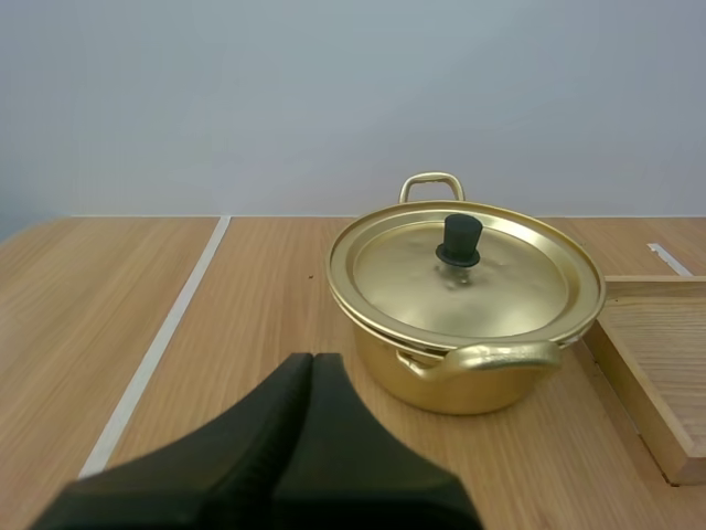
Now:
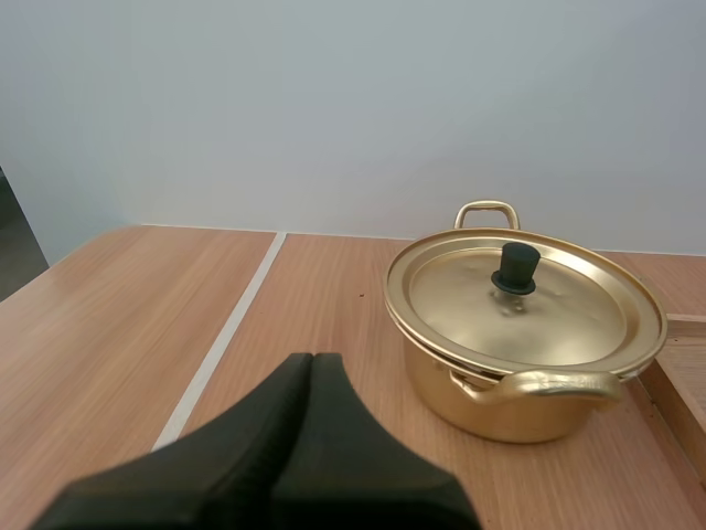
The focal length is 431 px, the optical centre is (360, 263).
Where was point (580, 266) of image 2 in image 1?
[523, 234]
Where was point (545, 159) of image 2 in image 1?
[488, 128]
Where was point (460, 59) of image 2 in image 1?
[397, 25]
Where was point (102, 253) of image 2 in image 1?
[26, 250]
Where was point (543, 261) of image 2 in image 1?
[486, 231]
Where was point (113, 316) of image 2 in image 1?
[41, 318]
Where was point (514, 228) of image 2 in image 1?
[459, 198]
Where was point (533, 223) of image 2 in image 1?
[480, 193]
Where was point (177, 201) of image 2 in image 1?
[108, 189]
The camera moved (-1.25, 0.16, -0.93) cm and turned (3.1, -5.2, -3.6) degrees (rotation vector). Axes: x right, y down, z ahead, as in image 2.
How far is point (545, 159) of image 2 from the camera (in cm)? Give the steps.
In image 1: (488, 128)
Lens distortion: small
Corrected for the turn = (488, 128) rotated by (-3.1, 5.2, 3.6) degrees = (537, 159)
Shift in x = 537 - 545 = -8 px, too small to triangulate
Depth by eye ≈ 43.3 cm
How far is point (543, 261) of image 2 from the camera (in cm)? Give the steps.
In image 1: (486, 231)
Lens distortion: small
Corrected for the turn = (486, 231) rotated by (-3.1, 5.2, 3.6) degrees = (531, 263)
Shift in x = 531 - 543 = -12 px
Pixels from centre = 531 - 360 = 171 px
Depth = (focal length × move right - pixels from centre × move ahead) / shift = (431 × (-1.25) - 171 × (-0.93)) / (-12) = (-538.75 - (-159.03)) / (-12) = -379.72 / (-12) = 31.6 cm
